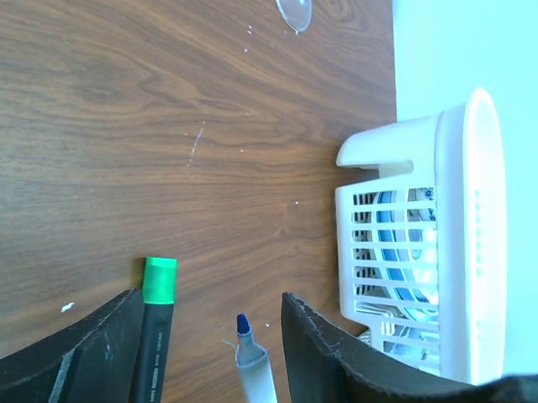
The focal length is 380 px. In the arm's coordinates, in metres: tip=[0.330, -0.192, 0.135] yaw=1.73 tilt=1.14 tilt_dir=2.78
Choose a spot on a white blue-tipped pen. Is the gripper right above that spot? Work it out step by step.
White blue-tipped pen: pixel (252, 356)
Going straight down, the gripper lands at: (65, 285)
Error right in the picture ≈ 0.003 m
Error up in the picture ≈ -0.020 m
Picture right, in the arm's axes = (cos(yaw), sin(yaw)) = (cos(1.73), sin(1.73)) = (-0.159, 0.987)
Picture up, in the arm's axes = (-sin(yaw), cos(yaw)) = (-0.987, -0.159)
Move = error right × picture right + error up × picture up = 0.003 × (-0.159, 0.987) + (-0.020) × (-0.987, -0.159) = (0.019, 0.006) m
Goal = tip + move = (0.330, -0.192) + (0.019, 0.006) = (0.349, -0.186) m
Length of the move = √(0.019² + 0.006²) = 0.01992 m
Lined up (within 0.02 m)? 0.01992 < 0.02, so yes
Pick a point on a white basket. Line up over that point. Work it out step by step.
White basket: pixel (422, 228)
Going straight down, the gripper lands at: (65, 285)
Error right in the picture ≈ 0.332 m
Error up in the picture ≈ 0.051 m
Picture right, in the arm's axes = (cos(yaw), sin(yaw)) = (cos(1.73), sin(1.73)) = (-0.159, 0.987)
Picture up, in the arm's axes = (-sin(yaw), cos(yaw)) = (-0.987, -0.159)
Move = error right × picture right + error up × picture up = 0.332 × (-0.159, 0.987) + 0.051 × (-0.987, -0.159) = (-0.103, 0.320) m
Goal = tip + move = (0.330, -0.192) + (-0.103, 0.320) = (0.227, 0.128) m
Length of the move = √((-0.103)² + 0.320²) = 0.336 m
Lined up before moving (within 0.02 m)? 0.336 ≥ 0.02, so no
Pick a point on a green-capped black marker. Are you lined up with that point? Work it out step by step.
Green-capped black marker: pixel (159, 277)
Going straight down, the gripper lands at: (65, 285)
Error right in the picture ≈ 0.059 m
Error up in the picture ≈ 0.004 m
Picture right, in the arm's axes = (cos(yaw), sin(yaw)) = (cos(1.73), sin(1.73)) = (-0.159, 0.987)
Picture up, in the arm's axes = (-sin(yaw), cos(yaw)) = (-0.987, -0.159)
Move = error right × picture right + error up × picture up = 0.059 × (-0.159, 0.987) + 0.004 × (-0.987, -0.159) = (-0.013, 0.058) m
Goal = tip + move = (0.330, -0.192) + (-0.013, 0.058) = (0.317, -0.134) m
Length of the move = √((-0.013)² + 0.058²) = 0.059 m
Lined up (within 0.02 m)? 0.059 ≥ 0.02, so no
